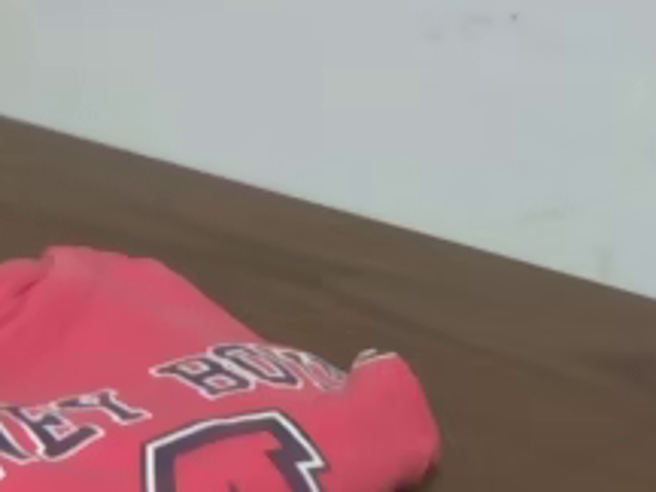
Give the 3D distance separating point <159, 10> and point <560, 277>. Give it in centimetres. About 32.4 centimetres.
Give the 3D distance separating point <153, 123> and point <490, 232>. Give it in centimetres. About 25.5 centimetres.
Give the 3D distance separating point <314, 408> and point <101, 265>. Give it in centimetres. About 17.8 centimetres.
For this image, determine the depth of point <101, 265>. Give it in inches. I'd say 20.1 inches.
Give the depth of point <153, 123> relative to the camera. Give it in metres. The camera is 0.733 metres from point <153, 123>.
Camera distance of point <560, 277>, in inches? Roughly 24.9 inches.
